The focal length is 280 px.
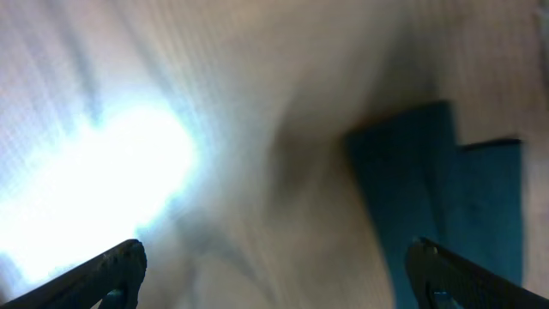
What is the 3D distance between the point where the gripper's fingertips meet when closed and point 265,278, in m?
0.152

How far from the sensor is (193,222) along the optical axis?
0.218 m

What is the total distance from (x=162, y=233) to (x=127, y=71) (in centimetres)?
12.4

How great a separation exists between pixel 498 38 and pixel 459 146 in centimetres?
8.9

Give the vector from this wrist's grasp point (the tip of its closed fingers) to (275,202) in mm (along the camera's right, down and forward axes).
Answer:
(0, 4, 126)

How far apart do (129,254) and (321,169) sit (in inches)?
6.22

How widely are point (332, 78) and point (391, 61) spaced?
4.8cm

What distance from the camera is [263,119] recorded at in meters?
0.211

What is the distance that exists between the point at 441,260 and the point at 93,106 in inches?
8.87

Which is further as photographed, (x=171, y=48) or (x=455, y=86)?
(x=455, y=86)

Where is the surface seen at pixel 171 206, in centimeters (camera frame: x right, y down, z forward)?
(-8.1, 4.0, 21.5)

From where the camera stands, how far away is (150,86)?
0.657 feet

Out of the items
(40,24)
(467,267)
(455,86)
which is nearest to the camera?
(467,267)

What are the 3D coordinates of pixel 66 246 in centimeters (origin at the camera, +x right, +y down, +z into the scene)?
(-16.2, 7.1, 21.3)

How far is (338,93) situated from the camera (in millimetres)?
213

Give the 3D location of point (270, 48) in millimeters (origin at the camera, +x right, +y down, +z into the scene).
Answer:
(-4, -78, 204)

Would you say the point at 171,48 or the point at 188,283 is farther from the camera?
the point at 188,283

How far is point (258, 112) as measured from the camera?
21.0cm

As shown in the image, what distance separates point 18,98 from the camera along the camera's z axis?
0.194 meters

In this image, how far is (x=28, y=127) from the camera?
19.7cm

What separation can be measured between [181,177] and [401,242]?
190mm

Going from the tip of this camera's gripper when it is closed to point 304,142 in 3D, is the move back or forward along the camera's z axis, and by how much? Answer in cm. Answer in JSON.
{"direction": "forward", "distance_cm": 12.1}

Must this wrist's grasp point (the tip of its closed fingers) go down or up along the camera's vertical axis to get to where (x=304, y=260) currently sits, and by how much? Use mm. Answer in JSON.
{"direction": "down", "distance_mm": 54}

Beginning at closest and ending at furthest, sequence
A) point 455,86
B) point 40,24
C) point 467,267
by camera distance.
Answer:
1. point 467,267
2. point 40,24
3. point 455,86

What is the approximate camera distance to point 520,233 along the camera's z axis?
24.6 cm

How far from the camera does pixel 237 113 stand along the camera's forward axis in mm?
208

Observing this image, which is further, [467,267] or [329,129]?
[329,129]
